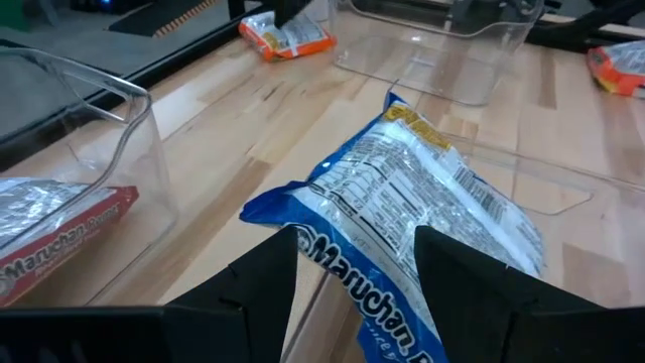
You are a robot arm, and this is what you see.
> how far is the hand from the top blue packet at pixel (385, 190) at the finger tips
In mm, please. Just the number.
34
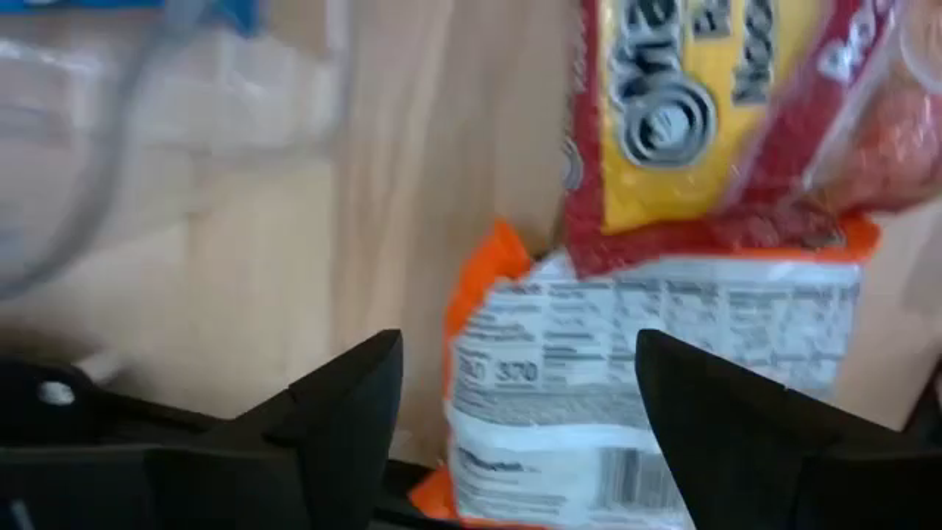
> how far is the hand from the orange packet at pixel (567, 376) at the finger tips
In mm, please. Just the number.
33
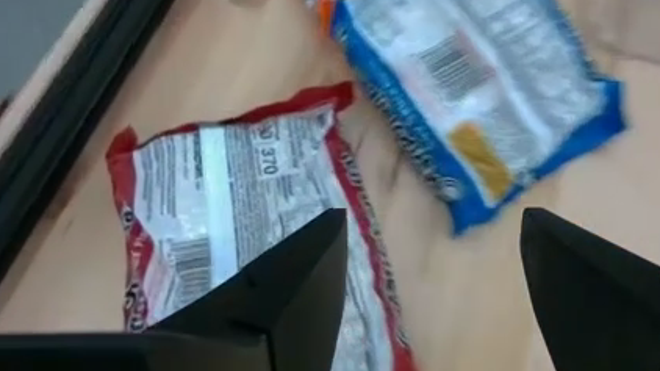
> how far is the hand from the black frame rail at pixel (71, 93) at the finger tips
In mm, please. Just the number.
248
